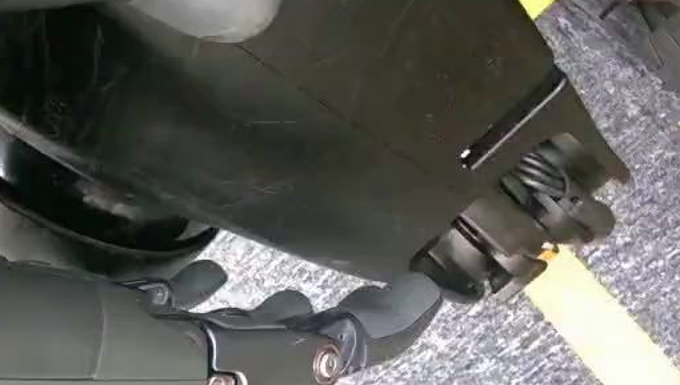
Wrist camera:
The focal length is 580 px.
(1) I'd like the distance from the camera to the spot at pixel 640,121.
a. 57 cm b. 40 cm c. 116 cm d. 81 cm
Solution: a
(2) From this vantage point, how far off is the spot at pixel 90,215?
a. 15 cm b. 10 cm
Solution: a
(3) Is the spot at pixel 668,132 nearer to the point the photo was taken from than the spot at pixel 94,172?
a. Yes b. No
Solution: b
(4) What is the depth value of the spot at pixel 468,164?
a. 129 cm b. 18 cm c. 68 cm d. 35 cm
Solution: b
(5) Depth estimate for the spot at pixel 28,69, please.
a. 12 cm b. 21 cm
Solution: a
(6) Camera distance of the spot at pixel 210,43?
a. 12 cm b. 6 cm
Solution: a
